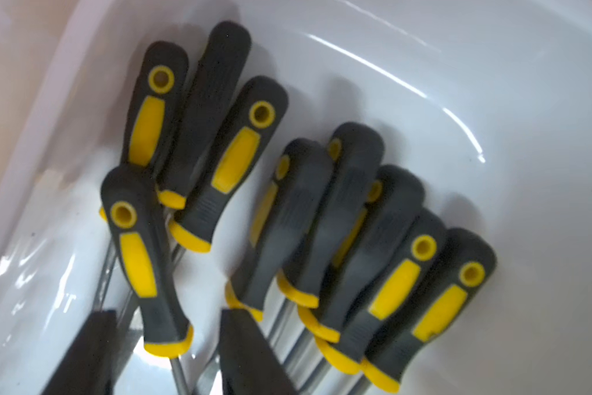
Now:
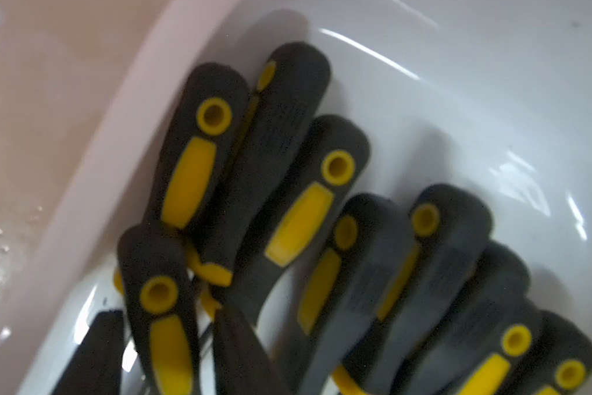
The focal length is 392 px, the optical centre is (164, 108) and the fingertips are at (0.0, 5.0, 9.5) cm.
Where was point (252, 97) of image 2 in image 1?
[191, 64]
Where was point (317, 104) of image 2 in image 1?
[242, 67]
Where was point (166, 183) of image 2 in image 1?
[130, 132]
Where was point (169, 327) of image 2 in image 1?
[133, 239]
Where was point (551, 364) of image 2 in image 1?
[455, 266]
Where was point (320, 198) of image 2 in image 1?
[249, 138]
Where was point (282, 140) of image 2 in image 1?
[216, 95]
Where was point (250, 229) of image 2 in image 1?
[201, 166]
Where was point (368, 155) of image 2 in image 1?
[287, 103]
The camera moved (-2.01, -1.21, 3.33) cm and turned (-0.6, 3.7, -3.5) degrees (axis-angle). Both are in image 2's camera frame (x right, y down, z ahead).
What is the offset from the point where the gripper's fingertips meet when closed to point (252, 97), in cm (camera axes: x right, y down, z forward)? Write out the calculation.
Same point in image 1: (191, 64)
Lens distortion: small
Corrected for the turn = (191, 64) rotated by (0.6, -3.7, 3.5) degrees = (168, 61)
Shift in x = 168 - 252 = -84 px
Pixels from centre = 168 - 164 = 4 px
Depth = (focal length * move right - pixels from centre * move ahead) / shift = (392 * (-2.01) - 4 * 3.33) / (-84) = (-787.92 - 13.32) / (-84) = -801.24 / (-84) = 9.5 cm
Right of the camera = (x - centre x) * depth / focal length = (252 - 164) * 9.5 / 392 = 2.1 cm
Down from the camera = (y - centre y) * depth / focal length = (97 - 108) * 9.5 / 392 = -0.3 cm
Offset = (right, down, depth) - fingertips = (2.1, -0.3, 9.5) - (0.0, 5.0, 9.5) = (2.1, -5.3, 0.0) cm
If I closed now, would that point be between the fingertips? no
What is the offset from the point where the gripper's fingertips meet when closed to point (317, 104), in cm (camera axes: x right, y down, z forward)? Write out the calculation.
Same point in image 1: (242, 67)
Lens distortion: small
Corrected for the turn = (242, 67) rotated by (0.6, -3.7, 3.5) degrees = (219, 67)
Shift in x = 219 - 317 = -98 px
Pixels from centre = 219 - 164 = 55 px
Depth = (focal length * move right - pixels from centre * move ahead) / shift = (392 * (-2.01) - 55 * 3.33) / (-98) = (-787.92 - 183.15) / (-98) = -971.07 / (-98) = 9.9 cm
Right of the camera = (x - centre x) * depth / focal length = (317 - 164) * 9.9 / 392 = 3.9 cm
Down from the camera = (y - centre y) * depth / focal length = (104 - 108) * 9.9 / 392 = -0.1 cm
Offset = (right, down, depth) - fingertips = (3.9, -0.1, 9.9) - (0.0, 5.0, 9.5) = (3.9, -5.1, 0.4) cm
If I closed now, would that point be between the fingertips? no
